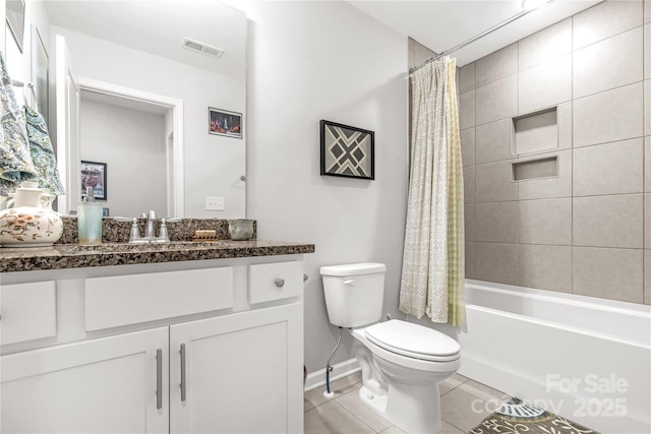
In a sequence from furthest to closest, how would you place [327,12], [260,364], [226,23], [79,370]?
[327,12] > [226,23] > [260,364] > [79,370]

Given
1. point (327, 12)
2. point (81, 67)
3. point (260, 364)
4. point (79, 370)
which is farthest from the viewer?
point (327, 12)

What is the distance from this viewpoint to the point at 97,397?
0.83 meters

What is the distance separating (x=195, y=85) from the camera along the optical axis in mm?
1586

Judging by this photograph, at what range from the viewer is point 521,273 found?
2.50m

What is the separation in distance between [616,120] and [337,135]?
1.77 m

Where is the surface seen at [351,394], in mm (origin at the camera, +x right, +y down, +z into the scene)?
(149, 1022, 1836)

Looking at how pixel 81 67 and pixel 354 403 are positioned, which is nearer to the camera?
pixel 81 67

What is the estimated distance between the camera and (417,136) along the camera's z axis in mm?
2291

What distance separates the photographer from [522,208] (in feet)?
8.20

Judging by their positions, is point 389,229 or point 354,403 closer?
point 354,403

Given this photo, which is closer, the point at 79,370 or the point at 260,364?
the point at 79,370

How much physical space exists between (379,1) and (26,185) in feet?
6.99

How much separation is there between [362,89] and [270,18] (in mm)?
724

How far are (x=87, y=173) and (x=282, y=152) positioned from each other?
0.91 meters

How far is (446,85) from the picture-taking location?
2.12 meters

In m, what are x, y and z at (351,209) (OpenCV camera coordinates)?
(0.17, -0.05, 2.11)

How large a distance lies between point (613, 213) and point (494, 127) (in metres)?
1.06

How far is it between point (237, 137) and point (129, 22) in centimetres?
66

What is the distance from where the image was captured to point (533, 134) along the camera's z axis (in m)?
2.46

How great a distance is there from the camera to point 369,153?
2.19 metres

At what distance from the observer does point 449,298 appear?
6.80 feet

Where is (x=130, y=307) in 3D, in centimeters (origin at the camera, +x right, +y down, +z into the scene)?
(-53, 25, 87)
